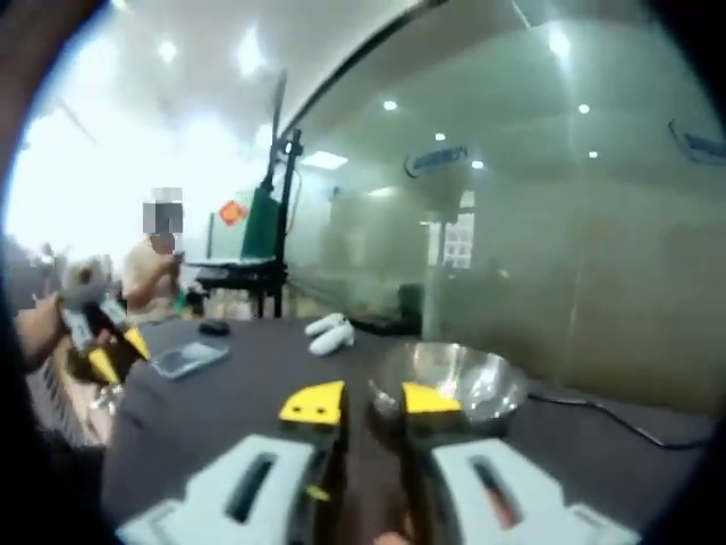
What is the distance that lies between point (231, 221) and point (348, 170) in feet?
11.148

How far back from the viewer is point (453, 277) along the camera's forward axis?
60.8cm

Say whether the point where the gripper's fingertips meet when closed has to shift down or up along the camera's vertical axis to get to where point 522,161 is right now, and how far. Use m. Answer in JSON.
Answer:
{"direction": "up", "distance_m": 0.310}

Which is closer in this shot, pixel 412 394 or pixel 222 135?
pixel 412 394

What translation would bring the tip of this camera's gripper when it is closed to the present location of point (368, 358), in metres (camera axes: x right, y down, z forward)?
(-0.023, 0.130, 0.373)

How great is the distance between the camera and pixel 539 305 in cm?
40.7

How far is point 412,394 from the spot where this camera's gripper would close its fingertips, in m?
0.030

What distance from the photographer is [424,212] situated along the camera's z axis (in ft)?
2.226

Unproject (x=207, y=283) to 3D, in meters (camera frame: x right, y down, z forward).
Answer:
(-1.226, 0.069, 1.447)

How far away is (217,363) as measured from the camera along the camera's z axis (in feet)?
1.174

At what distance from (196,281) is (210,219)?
2.520 meters

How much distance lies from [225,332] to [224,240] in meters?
3.718

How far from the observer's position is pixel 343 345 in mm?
556

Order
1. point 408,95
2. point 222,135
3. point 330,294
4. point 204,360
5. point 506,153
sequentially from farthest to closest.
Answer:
point 222,135, point 330,294, point 408,95, point 506,153, point 204,360

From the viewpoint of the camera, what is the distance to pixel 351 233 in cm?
101.4

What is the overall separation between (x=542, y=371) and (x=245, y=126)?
4320mm

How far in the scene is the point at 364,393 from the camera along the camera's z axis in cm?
35.3

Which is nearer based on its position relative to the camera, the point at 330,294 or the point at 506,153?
the point at 506,153

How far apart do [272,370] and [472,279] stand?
49.3cm

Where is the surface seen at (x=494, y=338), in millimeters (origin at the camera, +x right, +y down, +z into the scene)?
(286, 154, 500)

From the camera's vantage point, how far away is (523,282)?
442mm

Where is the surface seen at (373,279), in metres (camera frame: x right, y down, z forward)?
(0.002, 0.022, 0.889)

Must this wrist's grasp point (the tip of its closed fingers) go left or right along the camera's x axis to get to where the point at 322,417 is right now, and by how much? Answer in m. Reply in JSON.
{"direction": "left", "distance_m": 0.030}

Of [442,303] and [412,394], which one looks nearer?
[412,394]

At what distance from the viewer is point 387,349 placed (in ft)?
1.847

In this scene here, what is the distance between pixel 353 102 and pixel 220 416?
1.377 meters

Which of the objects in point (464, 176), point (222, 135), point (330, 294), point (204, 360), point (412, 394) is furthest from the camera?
point (222, 135)
